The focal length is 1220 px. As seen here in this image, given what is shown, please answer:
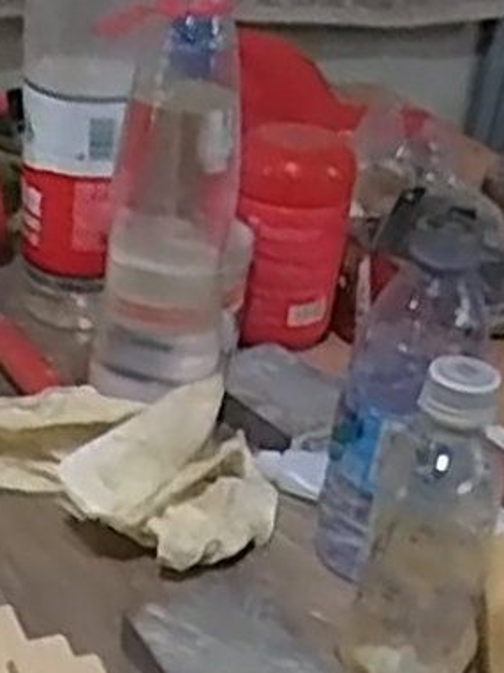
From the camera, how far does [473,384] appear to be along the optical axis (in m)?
0.519

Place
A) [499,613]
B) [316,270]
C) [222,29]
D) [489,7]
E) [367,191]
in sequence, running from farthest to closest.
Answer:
[489,7] > [367,191] > [316,270] > [222,29] > [499,613]

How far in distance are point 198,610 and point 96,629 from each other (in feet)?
0.172

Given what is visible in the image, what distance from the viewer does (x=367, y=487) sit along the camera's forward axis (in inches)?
24.29

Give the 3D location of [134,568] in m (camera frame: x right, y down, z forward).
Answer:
(-0.062, 0.123, 0.639)

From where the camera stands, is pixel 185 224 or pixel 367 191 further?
pixel 367 191

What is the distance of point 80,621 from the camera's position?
23.34 inches

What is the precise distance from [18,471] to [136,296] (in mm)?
130

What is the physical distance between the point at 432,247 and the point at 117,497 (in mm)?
193

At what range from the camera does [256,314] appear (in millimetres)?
848

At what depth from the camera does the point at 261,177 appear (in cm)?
82.0

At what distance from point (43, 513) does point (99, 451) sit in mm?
74

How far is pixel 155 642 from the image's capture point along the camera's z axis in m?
0.557

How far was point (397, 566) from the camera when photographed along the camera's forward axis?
1.801 feet

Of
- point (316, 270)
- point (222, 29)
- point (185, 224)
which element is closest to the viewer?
point (222, 29)

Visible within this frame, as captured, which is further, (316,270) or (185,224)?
(316,270)

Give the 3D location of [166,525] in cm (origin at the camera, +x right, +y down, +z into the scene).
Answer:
(-4.3, 9.7, 62.0)

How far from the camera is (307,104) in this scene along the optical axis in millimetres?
1181

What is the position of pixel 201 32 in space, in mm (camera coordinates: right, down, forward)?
(-28, -156, 667)

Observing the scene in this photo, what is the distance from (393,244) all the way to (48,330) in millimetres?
260

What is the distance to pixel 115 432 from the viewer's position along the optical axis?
2.074ft

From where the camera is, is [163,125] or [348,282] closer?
[163,125]

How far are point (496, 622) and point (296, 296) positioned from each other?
33.8 cm
